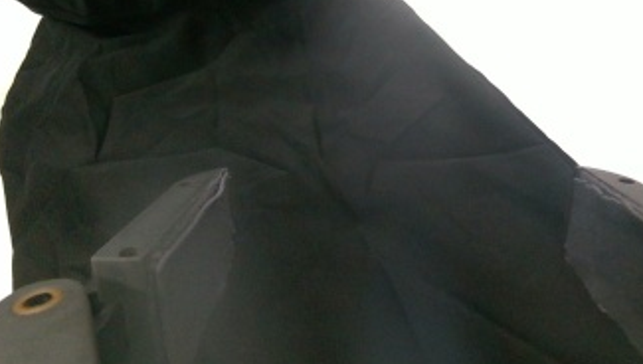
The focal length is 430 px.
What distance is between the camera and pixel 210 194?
0.087 metres

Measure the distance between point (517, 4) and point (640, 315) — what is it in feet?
0.672

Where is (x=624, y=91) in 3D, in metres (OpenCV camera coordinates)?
(0.135, -0.040, 0.178)

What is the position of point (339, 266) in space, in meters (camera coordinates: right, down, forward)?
(0.007, 0.030, 0.155)

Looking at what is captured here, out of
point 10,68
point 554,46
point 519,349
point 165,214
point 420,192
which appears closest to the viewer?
point 165,214

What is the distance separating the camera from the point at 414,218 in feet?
0.518

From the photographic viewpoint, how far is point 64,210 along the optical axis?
185 millimetres

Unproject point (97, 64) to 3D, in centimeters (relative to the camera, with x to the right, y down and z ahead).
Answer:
(-11.1, -5.9, 22.1)

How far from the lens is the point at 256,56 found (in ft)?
0.705

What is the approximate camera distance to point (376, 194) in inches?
6.50

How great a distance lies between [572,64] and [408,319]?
5.80 inches

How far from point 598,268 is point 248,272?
114mm

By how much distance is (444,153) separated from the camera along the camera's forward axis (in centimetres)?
17.2

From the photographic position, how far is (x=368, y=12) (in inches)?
8.76

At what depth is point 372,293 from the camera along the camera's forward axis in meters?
0.147

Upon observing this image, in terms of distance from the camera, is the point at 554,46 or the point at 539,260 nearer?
the point at 539,260

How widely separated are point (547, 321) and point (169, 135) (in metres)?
0.164

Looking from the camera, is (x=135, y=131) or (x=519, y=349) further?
(x=135, y=131)

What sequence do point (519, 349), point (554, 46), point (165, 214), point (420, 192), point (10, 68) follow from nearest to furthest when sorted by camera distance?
point (165, 214), point (519, 349), point (420, 192), point (554, 46), point (10, 68)

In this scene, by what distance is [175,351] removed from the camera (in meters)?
0.069

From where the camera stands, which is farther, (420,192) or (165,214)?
(420,192)

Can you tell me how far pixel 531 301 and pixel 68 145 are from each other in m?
0.199

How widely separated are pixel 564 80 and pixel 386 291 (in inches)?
5.17
